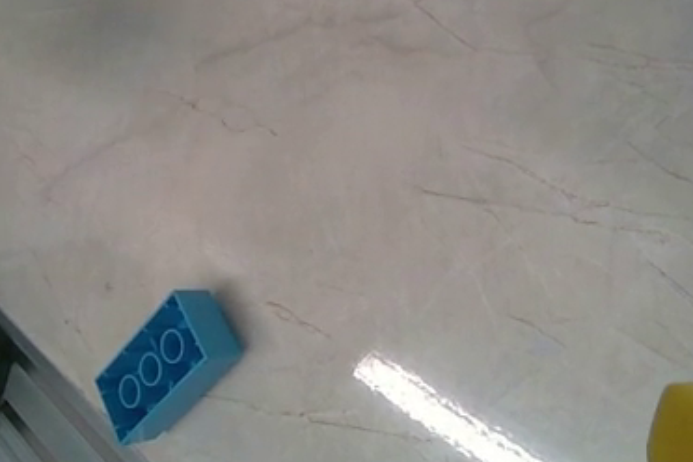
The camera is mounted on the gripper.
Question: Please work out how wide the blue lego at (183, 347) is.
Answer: Approximately 3.7 centimeters.

